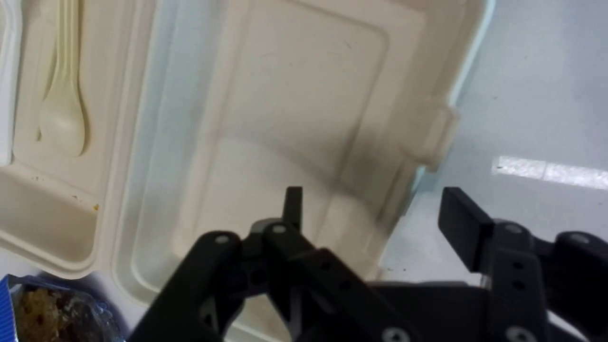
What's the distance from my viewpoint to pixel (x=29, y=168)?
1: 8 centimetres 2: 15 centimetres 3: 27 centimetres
3
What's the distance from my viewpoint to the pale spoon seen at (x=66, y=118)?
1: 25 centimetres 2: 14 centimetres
1
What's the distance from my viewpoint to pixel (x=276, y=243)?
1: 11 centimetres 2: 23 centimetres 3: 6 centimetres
1
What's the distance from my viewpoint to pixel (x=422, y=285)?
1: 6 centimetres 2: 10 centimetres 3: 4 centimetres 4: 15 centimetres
2
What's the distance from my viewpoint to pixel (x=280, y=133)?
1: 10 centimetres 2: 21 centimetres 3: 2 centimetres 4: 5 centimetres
2
